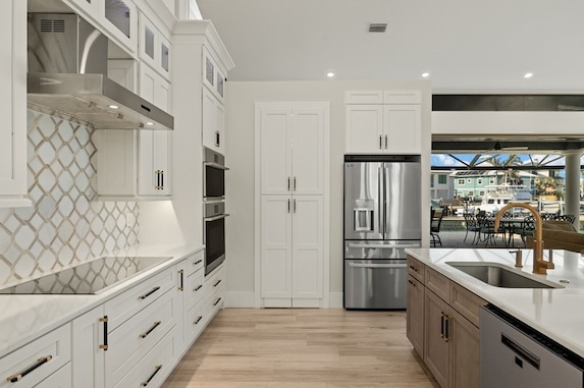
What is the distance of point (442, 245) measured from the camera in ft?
30.6

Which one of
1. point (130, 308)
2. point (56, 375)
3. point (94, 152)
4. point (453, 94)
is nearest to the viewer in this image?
point (56, 375)

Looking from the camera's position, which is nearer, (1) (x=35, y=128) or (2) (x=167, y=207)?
(1) (x=35, y=128)

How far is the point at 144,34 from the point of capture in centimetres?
280

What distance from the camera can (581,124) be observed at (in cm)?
633

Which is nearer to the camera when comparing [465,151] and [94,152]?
[94,152]

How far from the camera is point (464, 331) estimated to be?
193 centimetres

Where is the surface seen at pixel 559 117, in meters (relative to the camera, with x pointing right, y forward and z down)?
(4.85, 6.33, -1.39)

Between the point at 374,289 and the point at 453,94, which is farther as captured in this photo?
the point at 453,94

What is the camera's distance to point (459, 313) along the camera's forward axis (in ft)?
6.54

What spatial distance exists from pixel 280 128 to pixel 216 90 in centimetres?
86

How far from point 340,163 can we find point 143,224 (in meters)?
2.33

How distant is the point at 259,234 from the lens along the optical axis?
4.33m

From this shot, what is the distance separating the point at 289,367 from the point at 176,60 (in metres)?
2.91

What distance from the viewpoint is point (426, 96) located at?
4331 mm

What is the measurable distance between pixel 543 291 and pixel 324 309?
2.94 metres

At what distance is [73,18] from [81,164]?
1.00 metres

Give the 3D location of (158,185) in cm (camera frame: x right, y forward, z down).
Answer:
(-114, 308, -7)

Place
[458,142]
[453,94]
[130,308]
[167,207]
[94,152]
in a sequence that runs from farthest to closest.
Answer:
[458,142] > [453,94] > [167,207] > [94,152] > [130,308]

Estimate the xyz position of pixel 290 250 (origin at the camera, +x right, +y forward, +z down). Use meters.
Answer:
(-0.01, 4.31, 0.68)

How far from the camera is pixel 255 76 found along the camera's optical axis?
5916mm

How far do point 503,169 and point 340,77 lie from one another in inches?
268

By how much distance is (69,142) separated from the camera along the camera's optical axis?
2465 millimetres
